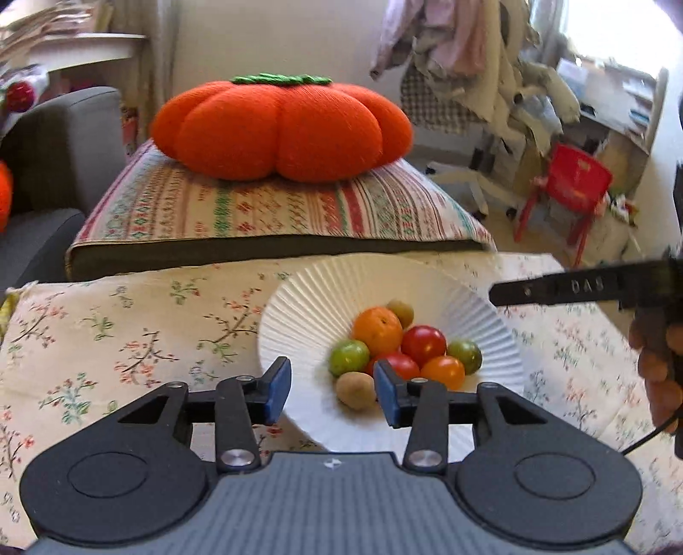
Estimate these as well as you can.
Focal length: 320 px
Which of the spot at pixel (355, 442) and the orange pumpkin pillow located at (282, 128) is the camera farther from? the orange pumpkin pillow located at (282, 128)
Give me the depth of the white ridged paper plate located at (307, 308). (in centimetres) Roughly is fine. 26 centimeters
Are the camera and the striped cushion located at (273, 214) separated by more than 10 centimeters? yep
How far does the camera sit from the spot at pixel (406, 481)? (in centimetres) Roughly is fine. 5 centimeters
